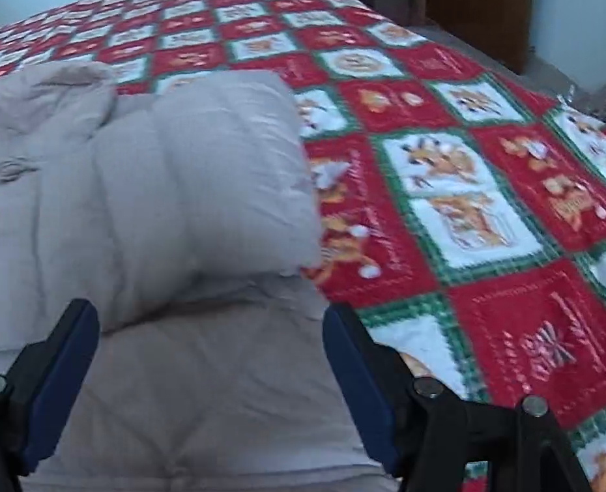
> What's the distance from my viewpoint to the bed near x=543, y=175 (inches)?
10.4 in
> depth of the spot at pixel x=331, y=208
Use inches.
9.8 in
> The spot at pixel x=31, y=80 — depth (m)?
0.280 m
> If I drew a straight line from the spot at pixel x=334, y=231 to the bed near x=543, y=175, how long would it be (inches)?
7.0 in
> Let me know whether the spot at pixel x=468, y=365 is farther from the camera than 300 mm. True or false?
false
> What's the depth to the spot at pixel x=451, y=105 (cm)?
34.0 cm
